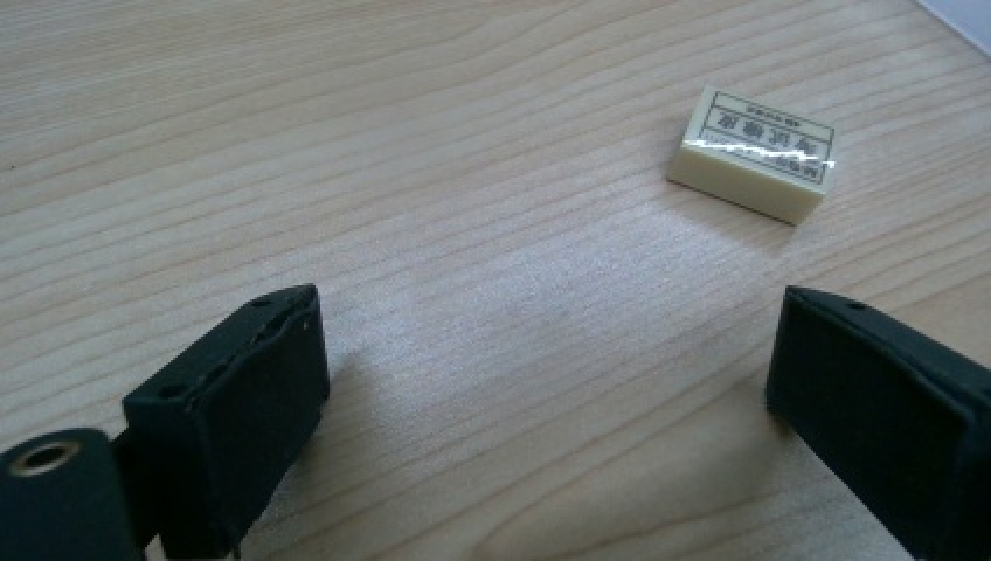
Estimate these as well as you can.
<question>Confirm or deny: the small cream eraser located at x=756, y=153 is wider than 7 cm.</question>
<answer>no</answer>
